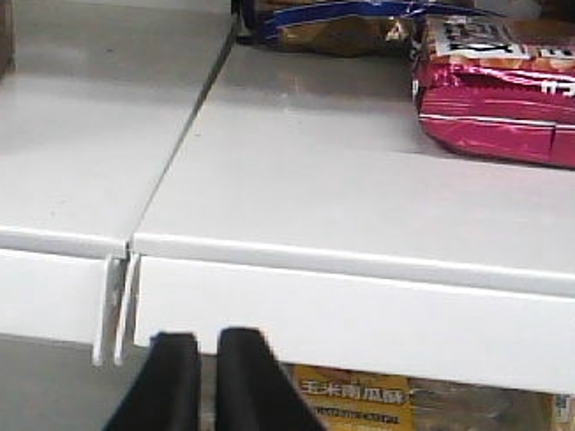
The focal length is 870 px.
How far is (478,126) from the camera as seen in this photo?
1.141ft

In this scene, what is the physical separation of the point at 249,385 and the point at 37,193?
0.24 metres

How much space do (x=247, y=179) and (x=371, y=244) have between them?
0.07 metres

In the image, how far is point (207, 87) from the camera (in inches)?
17.91

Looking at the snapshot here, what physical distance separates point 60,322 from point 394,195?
0.419 ft

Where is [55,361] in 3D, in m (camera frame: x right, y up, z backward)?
(-0.192, -0.122, -0.715)

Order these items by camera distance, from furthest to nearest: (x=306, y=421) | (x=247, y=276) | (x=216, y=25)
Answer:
1. (x=216, y=25)
2. (x=247, y=276)
3. (x=306, y=421)

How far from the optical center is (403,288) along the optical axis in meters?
0.27

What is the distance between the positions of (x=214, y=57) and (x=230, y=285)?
257 millimetres

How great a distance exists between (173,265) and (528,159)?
160mm

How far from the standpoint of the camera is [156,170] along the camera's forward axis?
34.4 centimetres

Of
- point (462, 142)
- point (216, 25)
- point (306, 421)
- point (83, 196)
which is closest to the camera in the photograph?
point (306, 421)

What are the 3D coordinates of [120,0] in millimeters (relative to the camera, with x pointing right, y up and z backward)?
(-117, 152, -602)

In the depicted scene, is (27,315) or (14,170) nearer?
(27,315)

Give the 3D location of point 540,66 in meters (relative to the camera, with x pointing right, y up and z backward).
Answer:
(0.096, 0.057, -0.341)

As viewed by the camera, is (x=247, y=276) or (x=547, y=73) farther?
(x=547, y=73)

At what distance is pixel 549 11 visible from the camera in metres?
0.48

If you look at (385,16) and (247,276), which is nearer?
(247,276)

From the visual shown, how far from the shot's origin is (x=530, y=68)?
34.0cm

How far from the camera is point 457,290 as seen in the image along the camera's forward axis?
26.6 cm

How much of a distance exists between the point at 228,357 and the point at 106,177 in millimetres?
239

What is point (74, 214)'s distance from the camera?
0.997 feet

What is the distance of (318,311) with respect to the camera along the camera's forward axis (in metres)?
0.27
